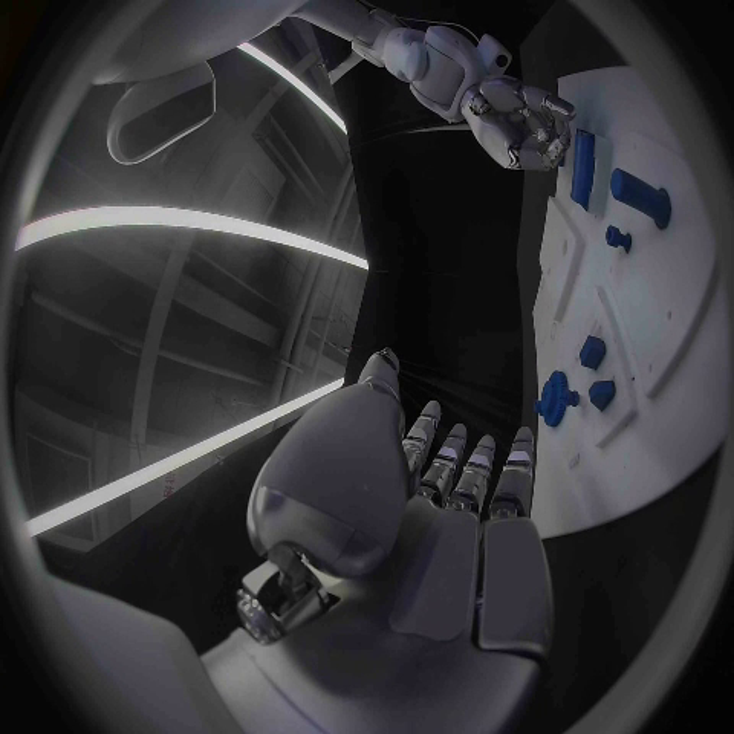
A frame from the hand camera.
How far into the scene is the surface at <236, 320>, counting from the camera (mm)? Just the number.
1914
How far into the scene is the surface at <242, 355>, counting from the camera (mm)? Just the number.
2126
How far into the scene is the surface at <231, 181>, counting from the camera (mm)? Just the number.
1561
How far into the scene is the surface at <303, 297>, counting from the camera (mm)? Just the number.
2153
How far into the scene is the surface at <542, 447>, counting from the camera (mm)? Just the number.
224
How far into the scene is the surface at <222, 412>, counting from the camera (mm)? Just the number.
2051
